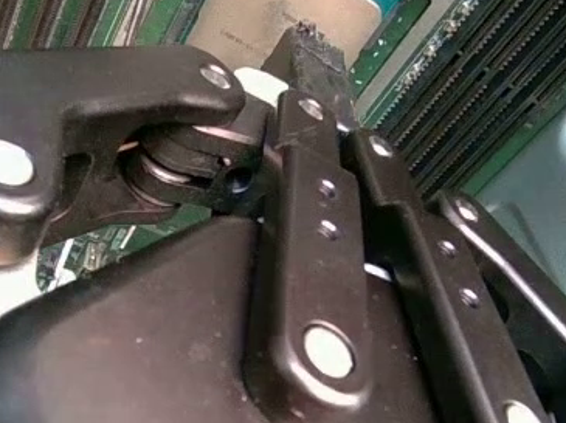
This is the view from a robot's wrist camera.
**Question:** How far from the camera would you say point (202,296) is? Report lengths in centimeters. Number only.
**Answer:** 8.4

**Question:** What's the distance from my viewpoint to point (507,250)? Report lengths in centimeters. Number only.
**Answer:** 13.5

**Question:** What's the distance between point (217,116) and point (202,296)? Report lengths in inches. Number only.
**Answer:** 2.0

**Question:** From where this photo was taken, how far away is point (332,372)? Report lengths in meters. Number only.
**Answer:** 0.075

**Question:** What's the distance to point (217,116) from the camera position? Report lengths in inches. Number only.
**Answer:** 4.9

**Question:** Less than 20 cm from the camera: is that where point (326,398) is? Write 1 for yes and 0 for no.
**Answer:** 1

